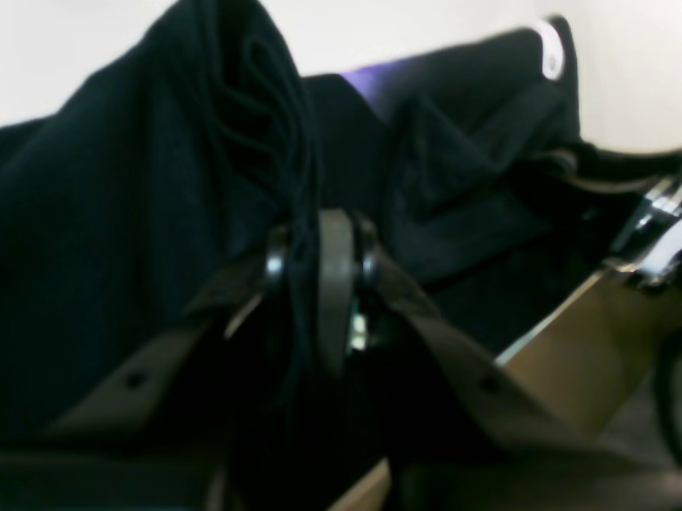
[request] Depth reading at the point at (145, 219)?
(a) 0.174 m
(b) 0.087 m
(c) 0.697 m
(d) 0.348 m
[reply] a
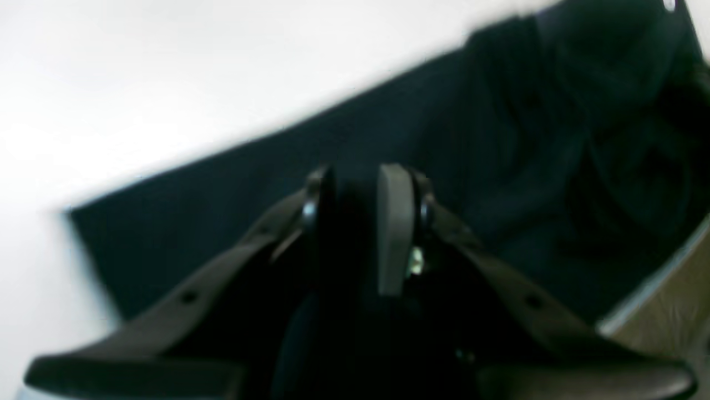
[request] Depth reading at the point at (166, 126)?
(a) 0.292 m
(b) 0.168 m
[reply] b
